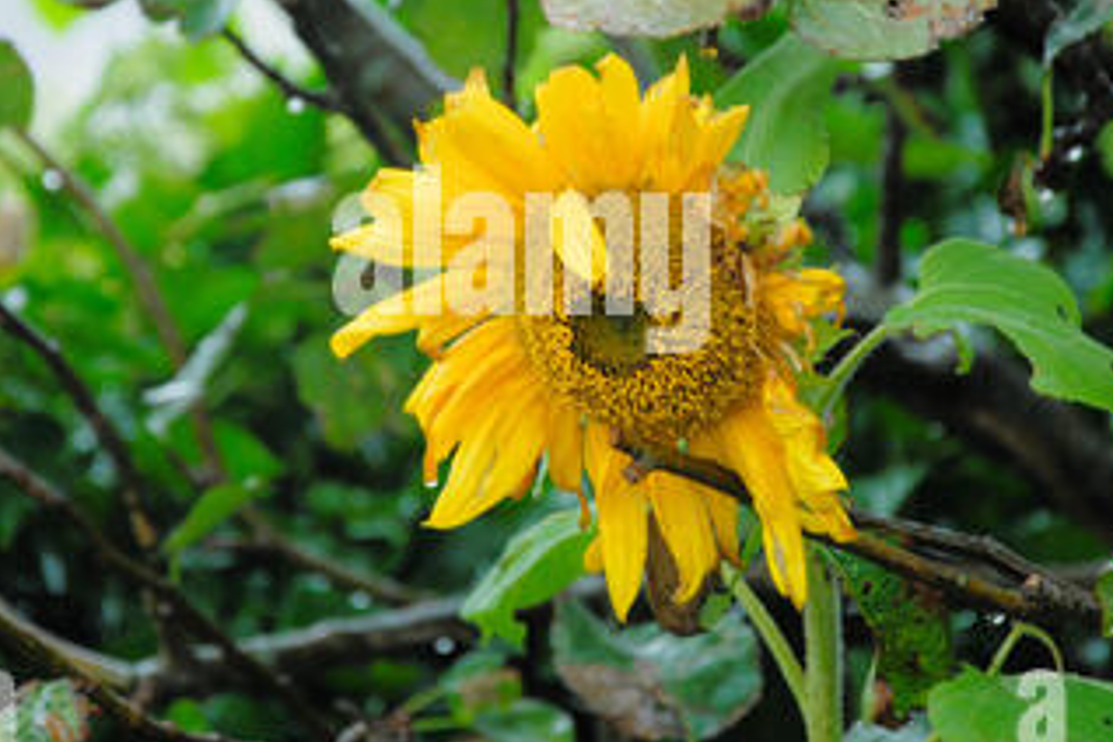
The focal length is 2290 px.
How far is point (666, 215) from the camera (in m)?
0.559
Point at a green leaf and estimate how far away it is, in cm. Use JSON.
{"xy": [1083, 740], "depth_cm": 56.9}
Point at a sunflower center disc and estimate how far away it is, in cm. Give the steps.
Pixel: (656, 355)
Opposite edges: (544, 379), (761, 334)
Apparent size = √((761 − 544)² + (379 − 334)²) = 222 px
Actual size ≈ 5.6 cm
Distance from the camera = focal length × actual size / apparent size = 2290 × 5.6 / 222 = 57.8 cm
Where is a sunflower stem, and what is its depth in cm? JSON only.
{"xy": [824, 677], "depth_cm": 64.0}
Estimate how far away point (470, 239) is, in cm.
56.6
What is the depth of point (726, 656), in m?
0.808
